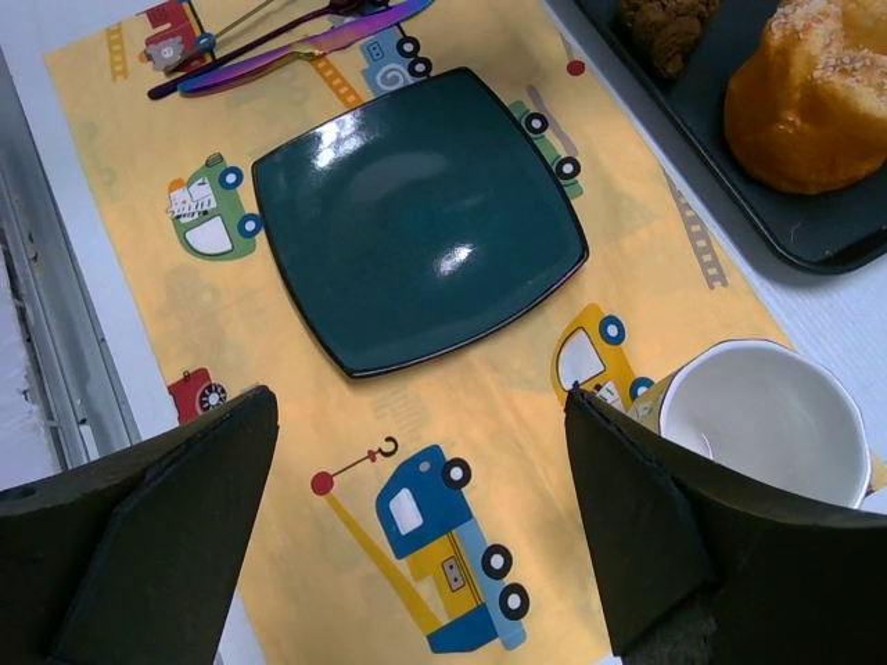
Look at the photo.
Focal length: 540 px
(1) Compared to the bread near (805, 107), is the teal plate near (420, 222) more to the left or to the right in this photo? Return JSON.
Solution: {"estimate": "left"}
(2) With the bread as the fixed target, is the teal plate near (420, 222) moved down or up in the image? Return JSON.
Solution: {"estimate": "up"}
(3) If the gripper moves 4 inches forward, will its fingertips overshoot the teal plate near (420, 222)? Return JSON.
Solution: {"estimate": false}
